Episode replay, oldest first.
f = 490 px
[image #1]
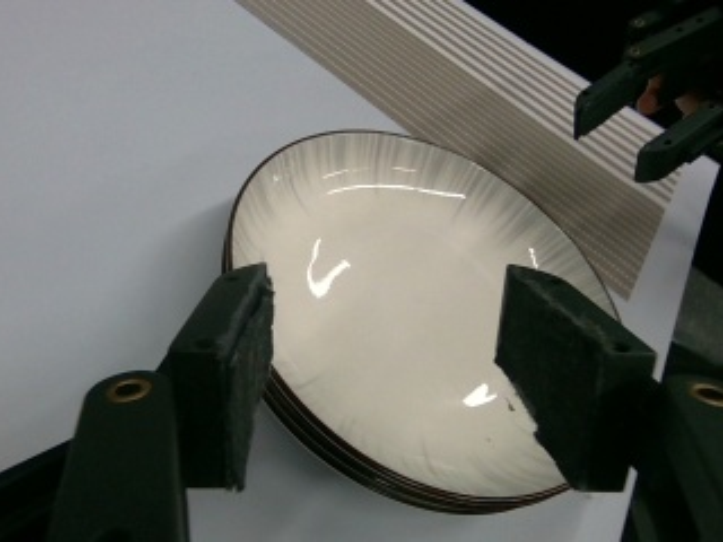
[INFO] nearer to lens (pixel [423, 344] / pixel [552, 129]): Pixel [423, 344]
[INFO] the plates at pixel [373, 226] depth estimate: 0.263 m
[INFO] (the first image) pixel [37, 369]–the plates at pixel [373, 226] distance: 0.165 m
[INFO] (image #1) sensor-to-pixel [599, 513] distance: 0.228 m
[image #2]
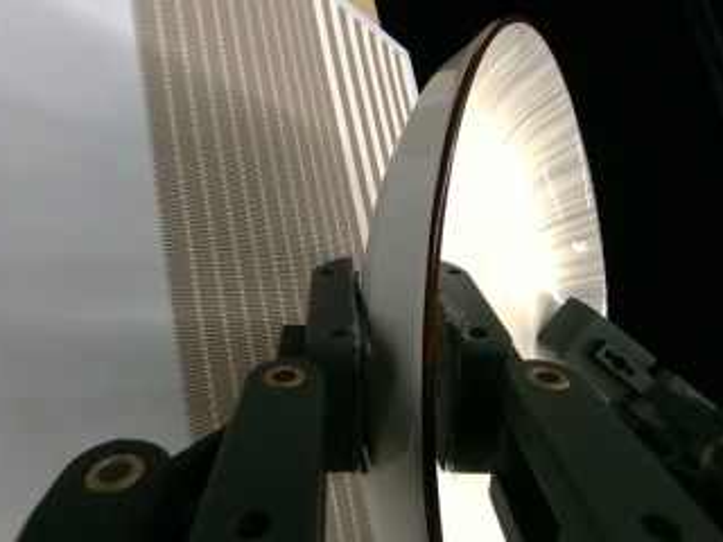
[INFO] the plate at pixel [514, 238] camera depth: 0.214 m
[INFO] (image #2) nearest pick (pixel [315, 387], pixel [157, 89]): Pixel [315, 387]
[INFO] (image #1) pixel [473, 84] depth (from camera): 0.457 m
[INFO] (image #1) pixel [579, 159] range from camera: 0.434 m
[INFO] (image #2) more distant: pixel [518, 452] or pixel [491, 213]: Pixel [491, 213]
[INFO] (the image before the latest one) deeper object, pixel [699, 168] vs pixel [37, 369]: Pixel [699, 168]
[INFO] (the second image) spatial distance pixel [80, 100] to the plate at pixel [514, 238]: 0.182 m
